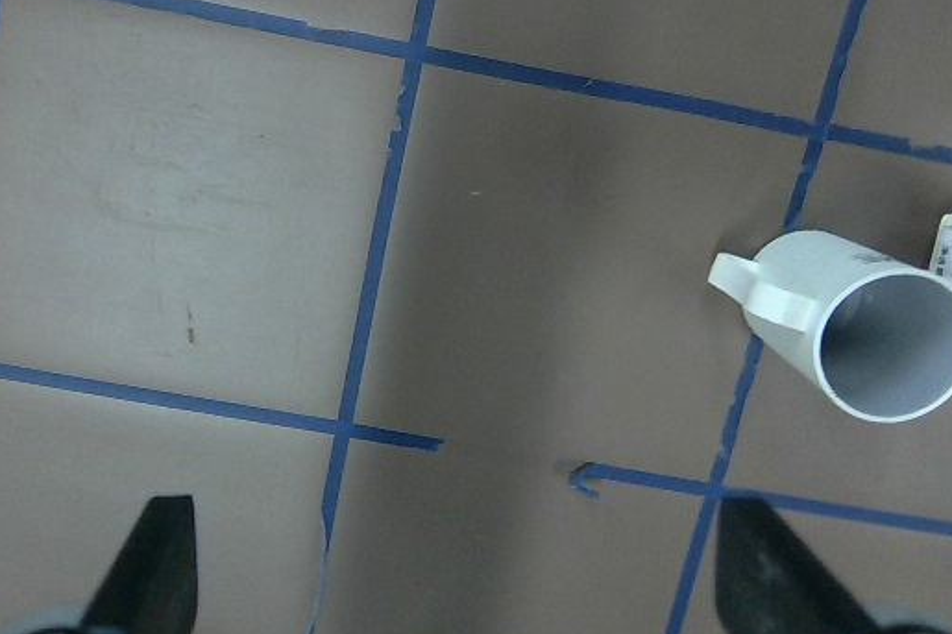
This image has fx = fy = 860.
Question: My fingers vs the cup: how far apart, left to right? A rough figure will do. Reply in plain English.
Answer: Around 27 centimeters to the right.

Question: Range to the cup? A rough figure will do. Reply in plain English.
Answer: It's about 49 centimeters away.

